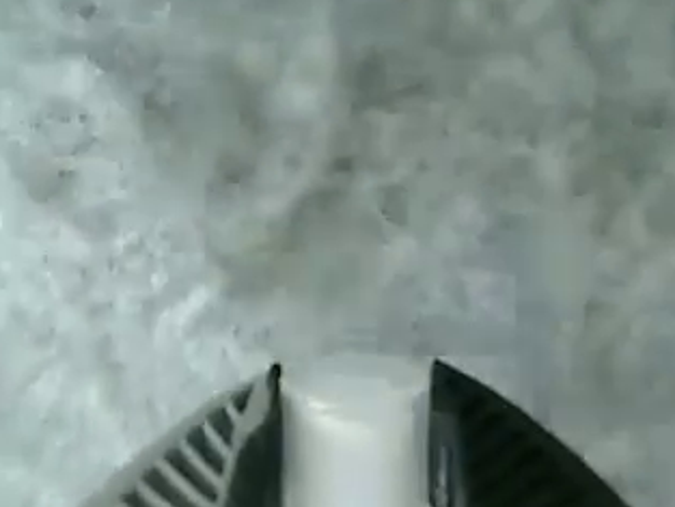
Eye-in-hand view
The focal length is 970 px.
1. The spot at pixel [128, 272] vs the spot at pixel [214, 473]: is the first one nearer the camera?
no
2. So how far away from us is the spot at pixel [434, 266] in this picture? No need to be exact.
13 cm
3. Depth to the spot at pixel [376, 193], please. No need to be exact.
13 cm
